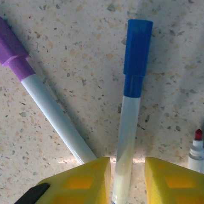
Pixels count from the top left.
I want to know the distance between the gripper fingertips and the purple cap near 5,42.
[A] 13.6 centimeters [B] 8.9 centimeters [C] 20.7 centimeters [D] 5.9 centimeters
-> [B]
I want to know the distance between the gripper fingertips and the pen near 127,140. Answer in centimetres.
-> 1.5 centimeters
